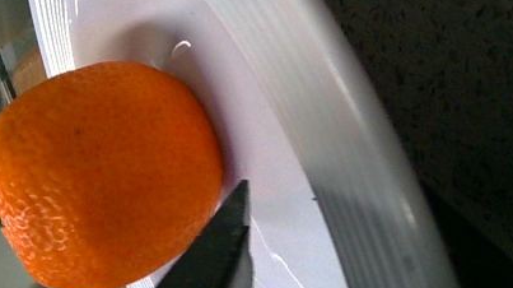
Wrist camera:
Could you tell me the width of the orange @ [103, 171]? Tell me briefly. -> Best guess: 63 millimetres.
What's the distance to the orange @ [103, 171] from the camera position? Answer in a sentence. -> The depth is 135 millimetres.
